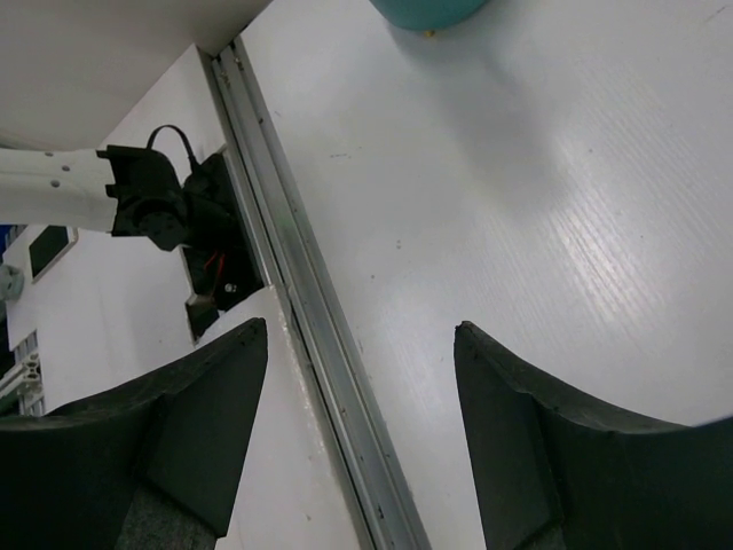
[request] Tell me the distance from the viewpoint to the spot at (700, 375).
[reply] Close to 29.6 centimeters.
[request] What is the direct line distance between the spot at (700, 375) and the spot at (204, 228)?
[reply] 47.2 centimeters
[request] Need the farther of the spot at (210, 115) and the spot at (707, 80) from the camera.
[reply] Looks like the spot at (210, 115).
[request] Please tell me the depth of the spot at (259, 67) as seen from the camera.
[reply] That's 57.0 centimeters.
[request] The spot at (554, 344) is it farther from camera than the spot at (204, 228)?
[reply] no
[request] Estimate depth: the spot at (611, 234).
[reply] Looks like 33.6 centimeters.
